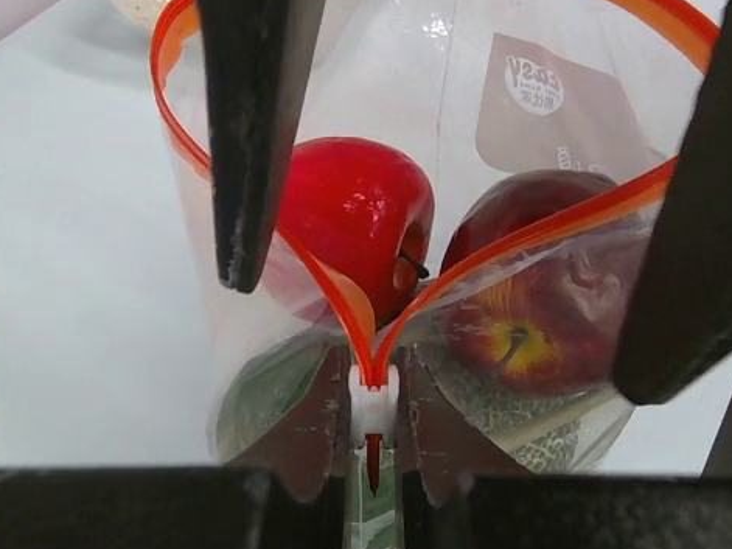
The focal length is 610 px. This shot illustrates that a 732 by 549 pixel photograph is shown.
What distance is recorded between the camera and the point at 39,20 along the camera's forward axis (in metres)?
0.622

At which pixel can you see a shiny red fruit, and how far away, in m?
[350,216], 0.235 m

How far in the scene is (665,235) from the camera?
0.097 meters

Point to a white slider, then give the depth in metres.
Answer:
(372, 403), 0.108 metres

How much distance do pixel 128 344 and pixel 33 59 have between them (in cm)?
35.1

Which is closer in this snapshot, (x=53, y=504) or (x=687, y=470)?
(x=53, y=504)

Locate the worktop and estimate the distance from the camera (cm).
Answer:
[55, 224], 46.0 cm

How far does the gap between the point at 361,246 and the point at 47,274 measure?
299 millimetres

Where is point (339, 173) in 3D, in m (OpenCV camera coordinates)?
(-0.010, -0.040, 0.243)

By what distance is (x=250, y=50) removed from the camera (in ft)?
0.238

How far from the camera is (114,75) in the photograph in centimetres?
55.7

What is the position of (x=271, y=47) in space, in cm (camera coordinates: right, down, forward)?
(-1.1, -2.7, 7.3)

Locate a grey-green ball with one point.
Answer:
(535, 434)

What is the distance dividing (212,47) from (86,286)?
394mm

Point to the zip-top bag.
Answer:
(504, 22)

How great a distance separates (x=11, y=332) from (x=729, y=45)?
435 millimetres

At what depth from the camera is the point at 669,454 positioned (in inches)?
12.61

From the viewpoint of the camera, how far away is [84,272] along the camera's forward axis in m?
0.431

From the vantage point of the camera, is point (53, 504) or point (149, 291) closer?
point (53, 504)

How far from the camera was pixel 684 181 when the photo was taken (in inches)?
3.84

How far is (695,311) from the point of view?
0.087m
